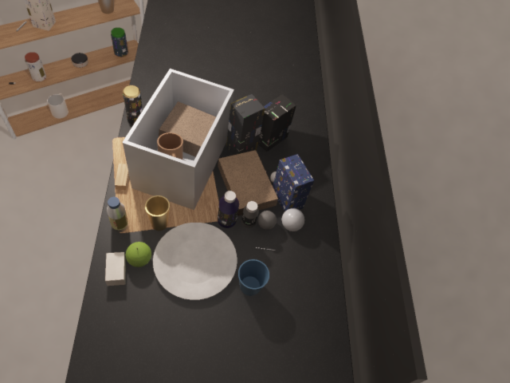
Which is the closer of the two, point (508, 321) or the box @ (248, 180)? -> the box @ (248, 180)
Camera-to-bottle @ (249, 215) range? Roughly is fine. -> 1.3 metres
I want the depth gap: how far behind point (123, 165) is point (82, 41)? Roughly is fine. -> 1.6 metres
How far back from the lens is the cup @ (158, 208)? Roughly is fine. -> 1.3 metres
